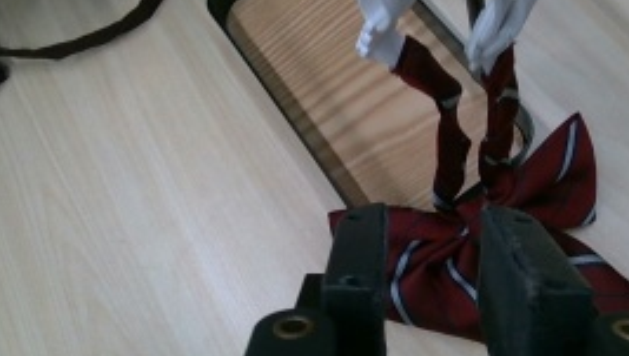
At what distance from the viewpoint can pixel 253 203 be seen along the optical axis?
302mm

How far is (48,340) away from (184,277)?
0.300 feet

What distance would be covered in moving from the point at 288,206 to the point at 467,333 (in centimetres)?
12.1

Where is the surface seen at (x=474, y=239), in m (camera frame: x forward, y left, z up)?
(0.226, -0.074, -0.028)

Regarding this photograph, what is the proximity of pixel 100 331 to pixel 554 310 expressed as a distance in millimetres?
294

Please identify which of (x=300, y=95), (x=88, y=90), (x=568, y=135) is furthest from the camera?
(x=88, y=90)

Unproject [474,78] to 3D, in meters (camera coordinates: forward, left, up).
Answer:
(0.271, -0.087, 0.053)

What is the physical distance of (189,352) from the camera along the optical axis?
0.286 m

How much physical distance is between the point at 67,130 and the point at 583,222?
12.68 inches

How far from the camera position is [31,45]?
39.4cm

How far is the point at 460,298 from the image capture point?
235 mm

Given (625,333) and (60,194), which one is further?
(60,194)

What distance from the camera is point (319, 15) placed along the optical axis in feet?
1.038

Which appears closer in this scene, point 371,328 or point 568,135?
point 371,328

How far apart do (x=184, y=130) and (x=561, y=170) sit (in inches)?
8.75

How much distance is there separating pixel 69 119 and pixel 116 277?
0.384 ft

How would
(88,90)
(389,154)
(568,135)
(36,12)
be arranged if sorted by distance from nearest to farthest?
(568,135)
(389,154)
(88,90)
(36,12)

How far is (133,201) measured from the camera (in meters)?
0.328

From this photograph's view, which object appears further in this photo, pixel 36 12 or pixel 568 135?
pixel 36 12

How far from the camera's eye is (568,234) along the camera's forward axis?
0.244 metres

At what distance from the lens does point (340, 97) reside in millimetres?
295

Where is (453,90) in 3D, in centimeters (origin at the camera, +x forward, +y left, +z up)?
(16.3, -4.5, 2.8)

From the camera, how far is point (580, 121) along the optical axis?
0.719ft
